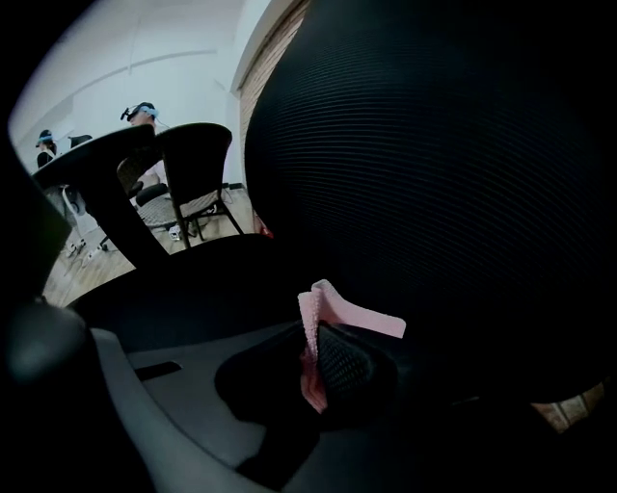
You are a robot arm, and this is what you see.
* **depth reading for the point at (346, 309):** 0.121 m.
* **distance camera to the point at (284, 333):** 0.082 m.
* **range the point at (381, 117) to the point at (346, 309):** 0.144 m.
